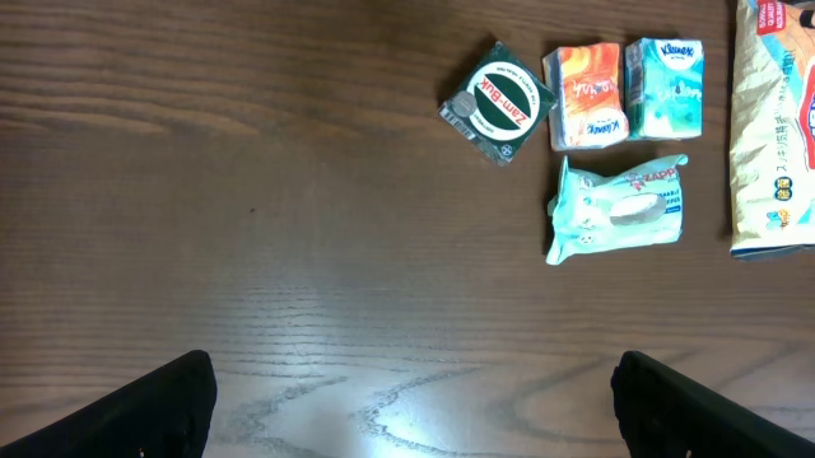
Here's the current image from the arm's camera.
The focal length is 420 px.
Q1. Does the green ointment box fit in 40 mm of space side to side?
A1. no

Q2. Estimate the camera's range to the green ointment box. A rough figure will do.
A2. 295 mm

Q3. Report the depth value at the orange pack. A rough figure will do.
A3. 297 mm

